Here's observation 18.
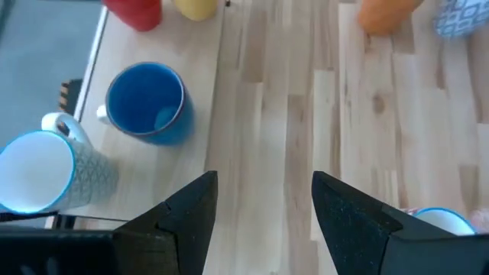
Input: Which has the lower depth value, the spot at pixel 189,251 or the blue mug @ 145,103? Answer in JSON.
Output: {"answer": "spot at pixel 189,251"}
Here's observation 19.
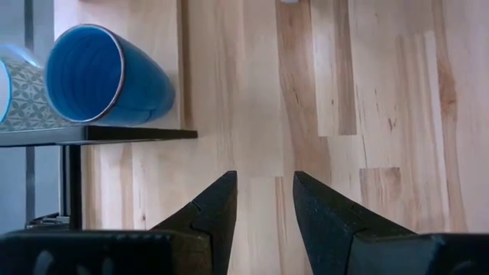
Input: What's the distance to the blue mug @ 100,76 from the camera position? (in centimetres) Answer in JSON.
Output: {"answer_cm": 26.1}
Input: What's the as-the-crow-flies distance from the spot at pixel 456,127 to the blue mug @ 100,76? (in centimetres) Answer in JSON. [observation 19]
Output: {"answer_cm": 38.8}
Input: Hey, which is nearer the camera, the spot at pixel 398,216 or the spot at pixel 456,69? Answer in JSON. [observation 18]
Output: {"answer": "spot at pixel 398,216"}
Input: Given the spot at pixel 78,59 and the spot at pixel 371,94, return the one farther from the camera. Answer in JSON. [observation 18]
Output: {"answer": "spot at pixel 78,59"}
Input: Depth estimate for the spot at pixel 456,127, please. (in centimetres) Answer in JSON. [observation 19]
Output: {"answer_cm": 26.6}
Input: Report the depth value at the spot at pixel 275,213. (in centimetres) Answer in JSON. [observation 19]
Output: {"answer_cm": 31.1}
